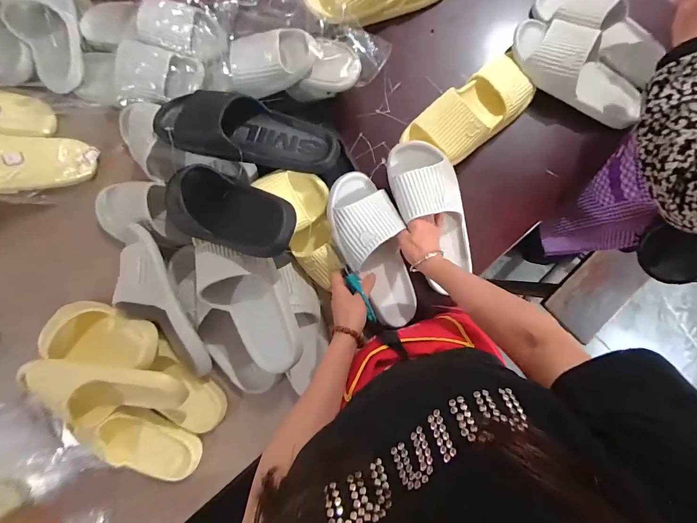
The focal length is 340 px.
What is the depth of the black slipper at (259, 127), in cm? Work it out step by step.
Edge pixels: (157, 112), (341, 150)
Actual size across the line of sight ≈ 29.3 cm
Size in the image = sqrt((341 - 157)^2 + (150 - 112)^2) = 188 px
Depth = focal length * actual size / size in the image = 340 * 29.3 / 188 = 53.0 cm
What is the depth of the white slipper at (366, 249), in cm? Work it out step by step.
Edge pixels: (337, 178), (414, 316)
Actual size across the line of sight ≈ 25.8 cm
Size in the image = sqrt((414 - 337)^2 + (316 - 178)^2) = 158 px
Depth = focal length * actual size / size in the image = 340 * 25.8 / 158 = 55.5 cm
